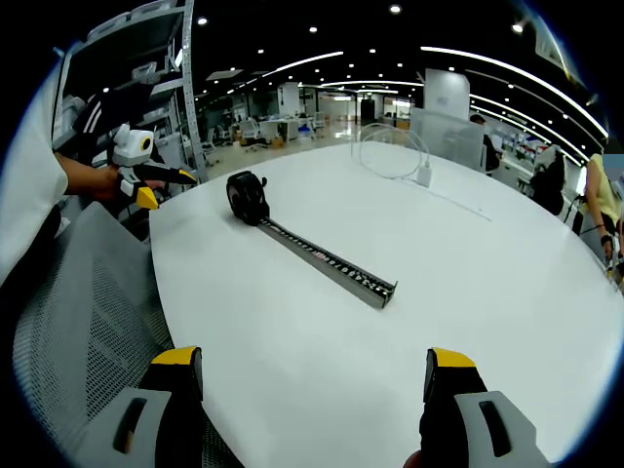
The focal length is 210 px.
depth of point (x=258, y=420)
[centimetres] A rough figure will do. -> I'd say 12cm.
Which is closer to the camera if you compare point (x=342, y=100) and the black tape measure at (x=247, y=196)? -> The black tape measure at (x=247, y=196) sits closer.
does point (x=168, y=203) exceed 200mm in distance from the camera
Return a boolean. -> true
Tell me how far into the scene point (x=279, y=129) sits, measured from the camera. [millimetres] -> It's roughly 3980mm from the lens.
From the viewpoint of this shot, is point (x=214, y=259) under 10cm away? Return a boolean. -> false
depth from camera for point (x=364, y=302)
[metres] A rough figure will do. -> The camera is 0.21m from point (x=364, y=302).
